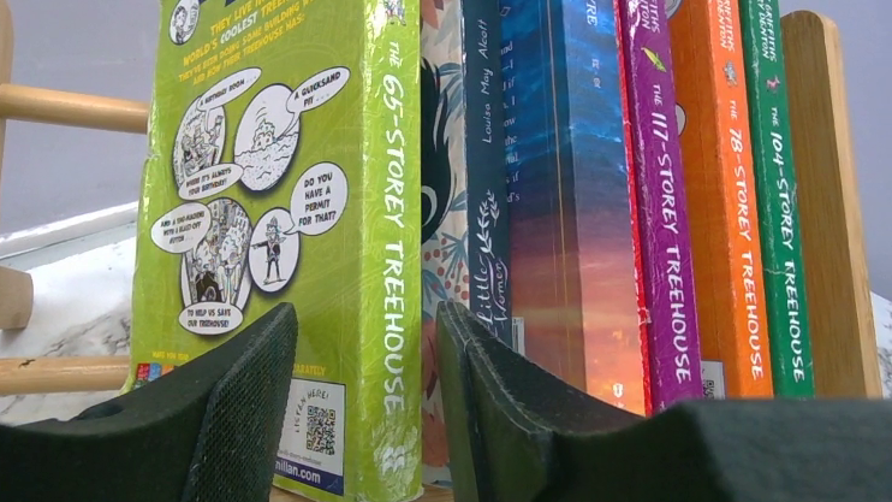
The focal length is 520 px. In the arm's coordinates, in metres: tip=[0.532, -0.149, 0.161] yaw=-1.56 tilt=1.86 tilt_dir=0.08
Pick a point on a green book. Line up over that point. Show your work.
Green book: at (281, 210)
Where the gripper would land: (365, 312)
Gap right in the image ≈ -0.031 m
Gap up in the image ≈ 0.030 m
Image right, in the arm's axes = (cos(yaw), sin(yaw)) = (cos(-1.56), sin(-1.56)) = (0.011, -1.000)
Image up, in the arm's axes = (-sin(yaw), cos(yaw)) = (1.000, 0.011)
Move = gap right · image right + gap up · image up = -0.031 · (0.011, -1.000) + 0.030 · (1.000, 0.011) = (0.030, 0.031) m
Target = tip + move = (0.532, -0.149) + (0.030, 0.031) = (0.562, -0.118) m
Distance to move = √(0.030² + 0.031²) = 0.043 m
Lined up to begin with (within 0.02 m)? 0.043 ≥ 0.02, so no
